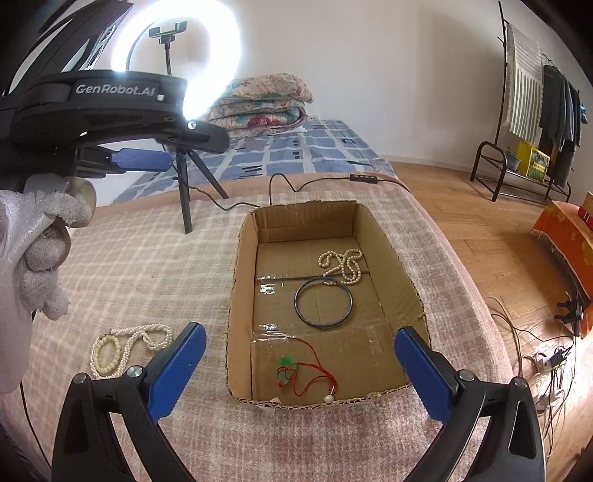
**Give me the difference in range between point (248,76) and point (292,336), the first being farther. A rough figure will do.**
90 cm

**Is point (143,369) more remote from the camera than point (119,339)? Yes or no?**
no

**How far does point (276,243) lie from the point of view of this shot? A rough figure will do.**
35 cm

**Distance of point (416,140) relative to point (143,369)? A rough figure will do.**
193 cm

